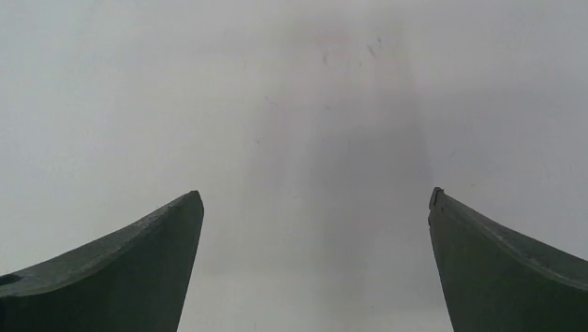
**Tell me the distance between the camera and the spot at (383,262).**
about 205 millimetres

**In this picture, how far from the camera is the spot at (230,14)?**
about 293 millimetres

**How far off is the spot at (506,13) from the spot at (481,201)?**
about 133 millimetres

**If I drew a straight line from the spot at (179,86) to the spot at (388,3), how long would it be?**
about 154 millimetres

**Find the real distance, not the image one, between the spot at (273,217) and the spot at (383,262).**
about 64 millimetres

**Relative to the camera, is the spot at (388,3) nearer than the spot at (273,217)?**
no

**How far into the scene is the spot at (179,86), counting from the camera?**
about 273 millimetres

